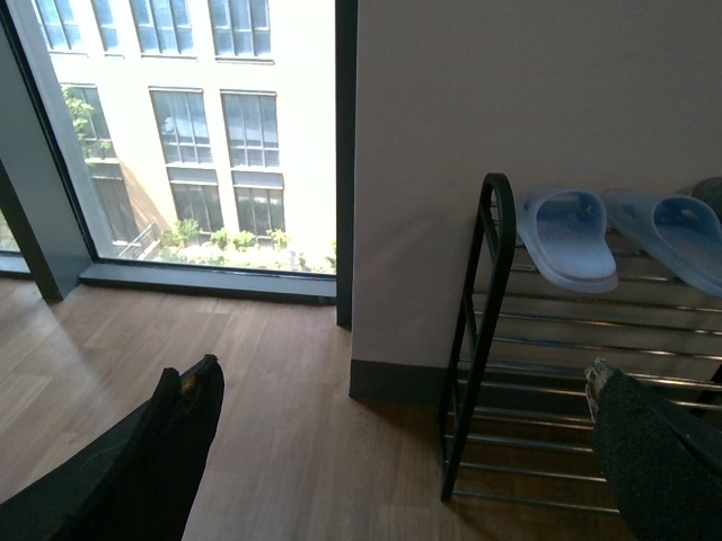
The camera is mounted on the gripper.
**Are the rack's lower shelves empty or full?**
They look empty

**What is the depth value of pixel [117, 196]? Reply in plain English.**
Approximately 1.188 m.

**Distance between pixel [547, 265] and the wall at [217, 130] please
Reply in plain English.**
It comes to 0.850 m.

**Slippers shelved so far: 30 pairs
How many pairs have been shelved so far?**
30 pairs

**Is pixel [457, 512] further back in the scene than pixel [222, 233]? (yes/no)**
no

**Looking at this photo, what's the depth of the wall at [217, 130]? Reply in plain English.**
About 1.048 m from the camera.

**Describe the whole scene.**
A dim indoor space with a wood-look floor has a tall window on the left, looking out on a pale building and some greenery in bright sunlight. On the right, a dark-framed rack with metal bars stands against a plain wall, with light blue slippers on top. Two dark gripper fingers reach in from the lower edges.

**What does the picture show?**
A room corner with a wood-look floor, a large window facing another building, and a metal rack with light blue slippers on it.

